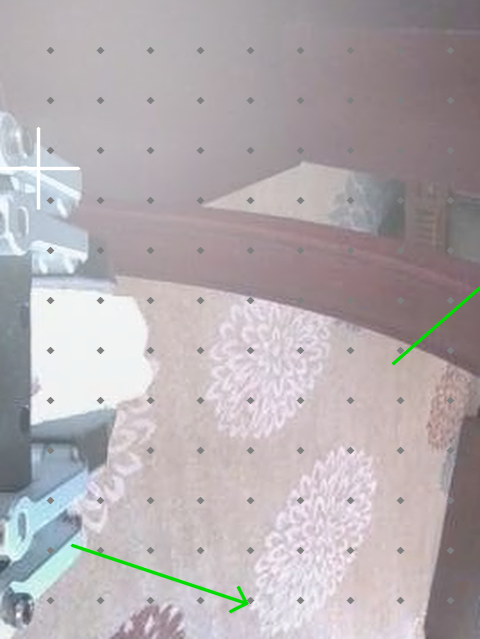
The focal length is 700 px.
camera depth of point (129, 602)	44.0 inches.
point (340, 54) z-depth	33.8 inches.
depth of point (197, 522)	46.8 inches.
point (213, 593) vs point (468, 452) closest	Point (213, 593).
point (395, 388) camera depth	63.8 inches.
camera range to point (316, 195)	46.0 inches.
